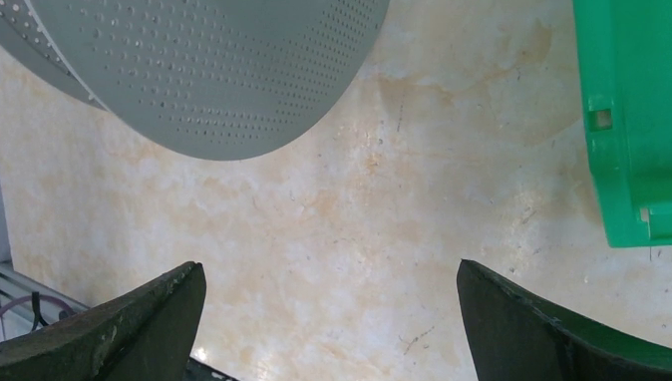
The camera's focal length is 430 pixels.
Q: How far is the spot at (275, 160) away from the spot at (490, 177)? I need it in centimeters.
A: 15.5 cm.
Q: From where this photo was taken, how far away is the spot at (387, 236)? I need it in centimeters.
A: 28.0 cm.
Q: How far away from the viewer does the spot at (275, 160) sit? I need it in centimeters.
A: 32.2 cm.
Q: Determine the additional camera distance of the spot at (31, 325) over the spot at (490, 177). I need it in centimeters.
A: 36.5 cm.
